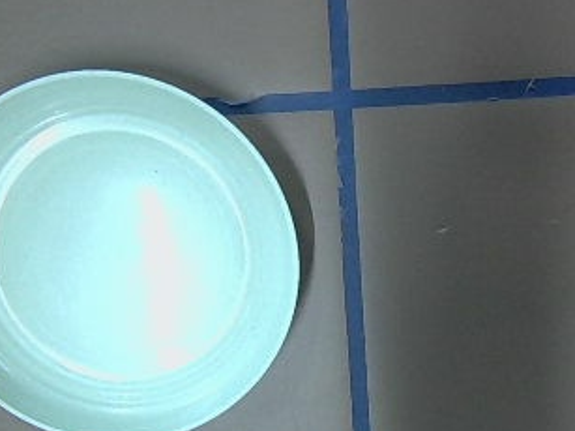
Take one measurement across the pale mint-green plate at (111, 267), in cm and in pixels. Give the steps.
Actual span ≈ 19.9 cm
Edges: (26, 420), (188, 95)
Span in pixels = √((188 − 26)² + (420 − 95)²) = 363 px
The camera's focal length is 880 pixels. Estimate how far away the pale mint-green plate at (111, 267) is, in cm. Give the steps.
Distance = focal length × actual span / span in pixels = 880 × 19.9 / 363 = 48.2 cm
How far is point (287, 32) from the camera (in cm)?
45.5
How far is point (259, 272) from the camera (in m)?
0.47
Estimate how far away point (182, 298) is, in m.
0.48
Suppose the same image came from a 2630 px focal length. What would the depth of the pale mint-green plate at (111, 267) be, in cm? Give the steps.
Distance = focal length × actual span / span in pixels = 2630 × 19.9 / 363 = 144.2 cm
